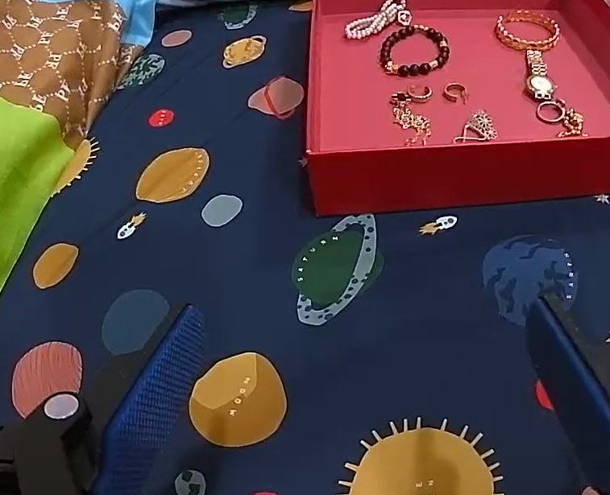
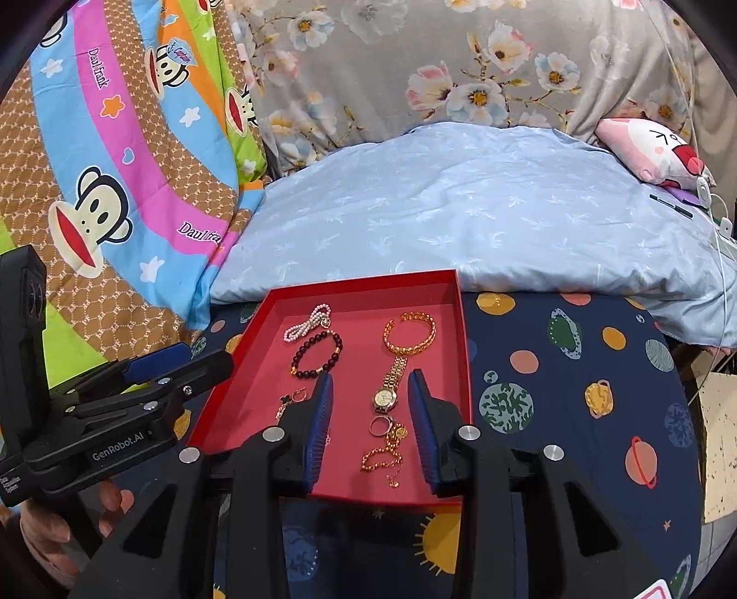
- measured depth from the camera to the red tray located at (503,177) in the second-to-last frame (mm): 249
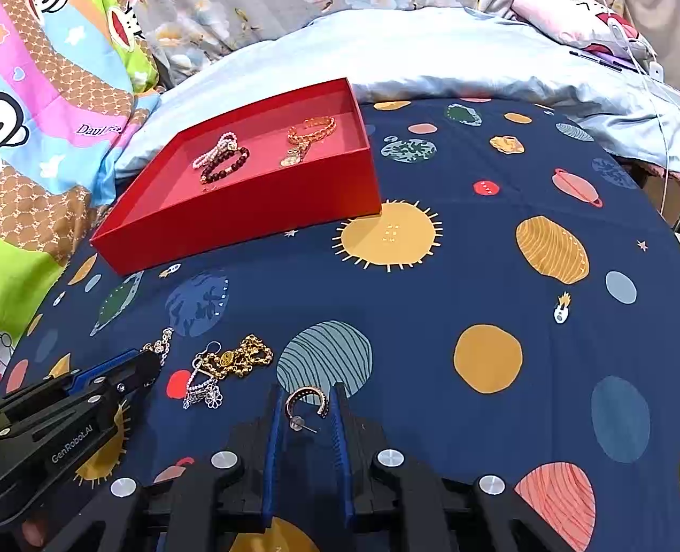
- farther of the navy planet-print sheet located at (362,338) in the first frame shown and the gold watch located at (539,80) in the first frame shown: gold watch
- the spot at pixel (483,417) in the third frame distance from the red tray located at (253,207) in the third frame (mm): 189
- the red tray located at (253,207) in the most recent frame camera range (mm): 221
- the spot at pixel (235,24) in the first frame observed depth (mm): 431
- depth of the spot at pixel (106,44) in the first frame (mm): 371
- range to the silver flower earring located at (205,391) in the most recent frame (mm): 163
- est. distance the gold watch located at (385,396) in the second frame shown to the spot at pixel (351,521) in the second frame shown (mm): 118
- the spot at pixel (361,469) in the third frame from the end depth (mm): 199
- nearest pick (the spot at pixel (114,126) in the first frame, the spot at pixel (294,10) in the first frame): spot at pixel (114,126) in the first frame
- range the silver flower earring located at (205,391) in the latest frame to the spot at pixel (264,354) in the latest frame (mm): 40
